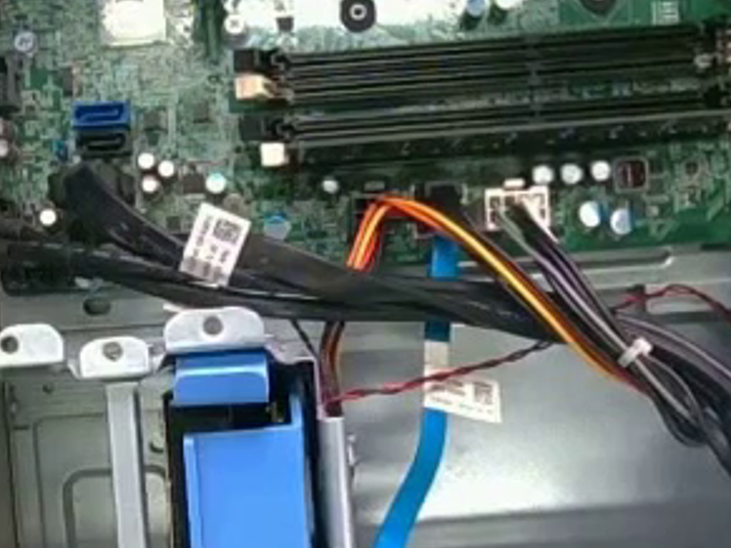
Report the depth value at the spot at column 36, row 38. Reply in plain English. The depth is 0.313 metres.
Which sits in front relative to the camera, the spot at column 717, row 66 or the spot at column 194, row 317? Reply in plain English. The spot at column 194, row 317.
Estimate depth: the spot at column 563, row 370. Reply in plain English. 0.342 metres.
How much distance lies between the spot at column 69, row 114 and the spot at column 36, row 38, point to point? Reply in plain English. It's about 0.026 metres.
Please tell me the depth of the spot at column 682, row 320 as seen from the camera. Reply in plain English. Around 0.338 metres.
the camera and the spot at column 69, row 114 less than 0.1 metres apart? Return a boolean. False
